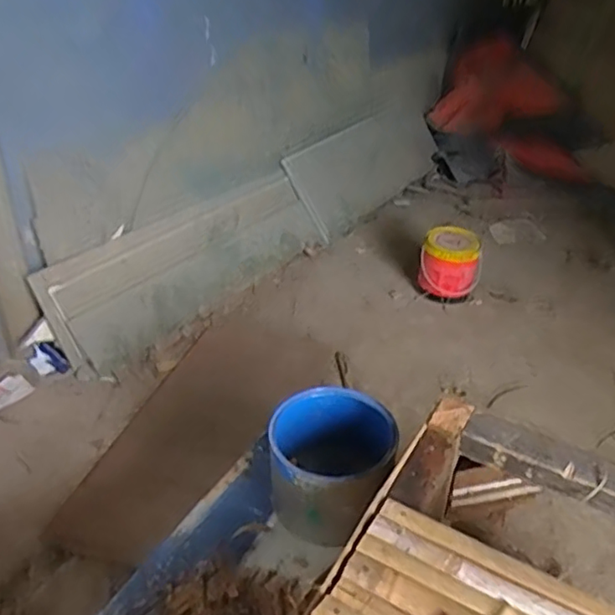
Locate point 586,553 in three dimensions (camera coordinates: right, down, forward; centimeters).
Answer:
(46.1, 40.7, 98.4)

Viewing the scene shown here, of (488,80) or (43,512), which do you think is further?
(488,80)

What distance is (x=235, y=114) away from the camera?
163.8cm

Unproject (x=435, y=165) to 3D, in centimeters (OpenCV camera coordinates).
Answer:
(49.6, -55.1, 231.0)

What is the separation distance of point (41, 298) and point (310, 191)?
90.8 cm

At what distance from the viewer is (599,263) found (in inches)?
68.86

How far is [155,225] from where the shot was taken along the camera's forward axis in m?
1.455

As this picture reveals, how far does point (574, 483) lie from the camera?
608 millimetres

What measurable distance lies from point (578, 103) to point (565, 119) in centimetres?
13.8

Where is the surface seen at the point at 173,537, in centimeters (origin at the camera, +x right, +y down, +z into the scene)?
(-16.2, 27.8, 71.9)

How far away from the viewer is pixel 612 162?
2.369m

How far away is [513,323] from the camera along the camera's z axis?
151.6 cm

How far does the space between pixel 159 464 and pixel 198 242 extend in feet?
2.083

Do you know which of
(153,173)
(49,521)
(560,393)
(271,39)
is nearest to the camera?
(49,521)

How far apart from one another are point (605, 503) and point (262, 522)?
0.384 metres

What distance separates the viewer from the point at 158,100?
1.474m

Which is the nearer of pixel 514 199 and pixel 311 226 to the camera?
pixel 311 226

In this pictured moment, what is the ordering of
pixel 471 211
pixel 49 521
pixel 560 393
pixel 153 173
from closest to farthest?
pixel 49 521, pixel 560 393, pixel 153 173, pixel 471 211

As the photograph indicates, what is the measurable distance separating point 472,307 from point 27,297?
1083mm

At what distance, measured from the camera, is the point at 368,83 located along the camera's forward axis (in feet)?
6.740

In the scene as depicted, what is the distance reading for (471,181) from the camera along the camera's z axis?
2219 millimetres

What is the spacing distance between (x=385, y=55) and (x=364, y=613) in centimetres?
197.6

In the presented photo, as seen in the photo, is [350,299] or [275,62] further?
[275,62]
